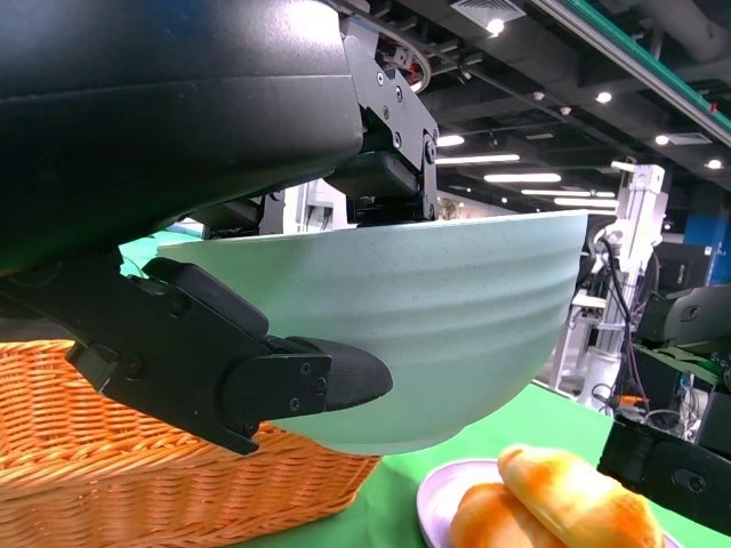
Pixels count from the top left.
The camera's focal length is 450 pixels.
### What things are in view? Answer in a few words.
Bowl, wicker basket, bread, plate, green cloth, robot parts

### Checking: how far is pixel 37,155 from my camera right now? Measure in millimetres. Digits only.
65

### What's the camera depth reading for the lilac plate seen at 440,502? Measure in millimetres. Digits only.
352

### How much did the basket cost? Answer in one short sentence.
The photo can't show what the basket cost.

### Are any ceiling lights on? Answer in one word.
Yes

